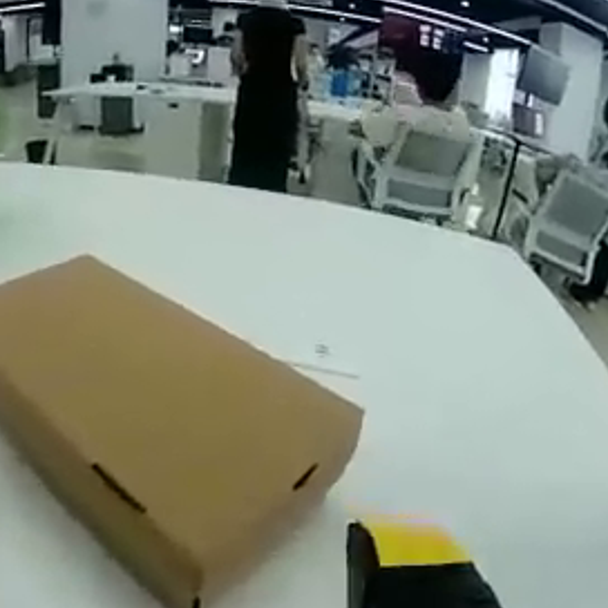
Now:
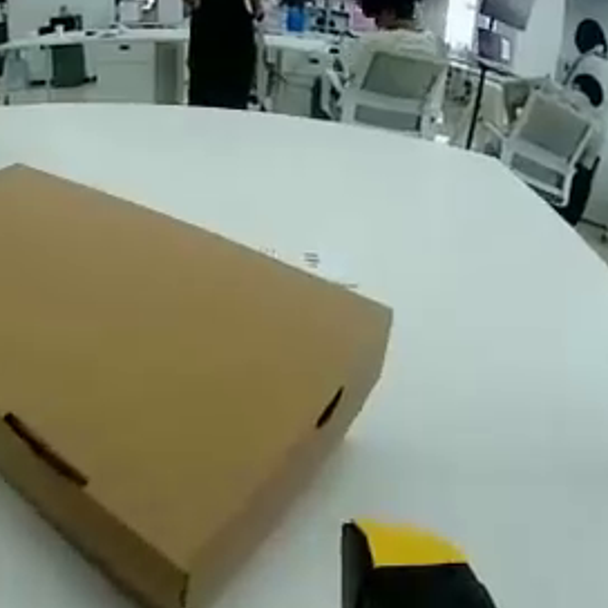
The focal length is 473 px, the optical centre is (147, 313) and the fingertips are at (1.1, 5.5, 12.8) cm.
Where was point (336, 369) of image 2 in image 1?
[313, 450]
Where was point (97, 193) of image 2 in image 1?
[145, 290]
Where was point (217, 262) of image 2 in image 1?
[232, 361]
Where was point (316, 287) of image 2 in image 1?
[304, 387]
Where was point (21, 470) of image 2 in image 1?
[69, 477]
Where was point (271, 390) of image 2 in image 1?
[263, 456]
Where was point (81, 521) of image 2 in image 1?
[109, 520]
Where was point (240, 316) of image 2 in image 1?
[250, 409]
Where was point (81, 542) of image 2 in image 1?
[108, 539]
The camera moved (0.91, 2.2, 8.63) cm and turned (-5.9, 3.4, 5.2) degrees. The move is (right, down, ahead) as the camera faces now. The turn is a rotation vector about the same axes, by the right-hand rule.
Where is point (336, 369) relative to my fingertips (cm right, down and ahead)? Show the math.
Same point in image 1: (313, 450)
Lens distortion: too large to triangulate
Depth ~ 16.5 cm
Right of the camera ~ 7.0 cm
Down from the camera ~ 2.1 cm
From the fingertips = (right, down, depth) - fingertips = (7.0, 2.1, 16.5) - (1.1, 5.5, 12.8) = (5.9, -3.4, 3.7) cm
Would closing now pinch that exact spot? no
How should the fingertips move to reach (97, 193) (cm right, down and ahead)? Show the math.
Same point in image 1: (145, 290)
Lens distortion: too large to triangulate
Depth ~ 29.5 cm
Right of the camera ~ -3.3 cm
Down from the camera ~ -7.7 cm
From the fingertips = (right, down, depth) - fingertips = (-3.3, -7.7, 29.5) - (1.1, 5.5, 12.8) = (-4.4, -13.2, 16.7) cm
Would closing now pinch that exact spot? no
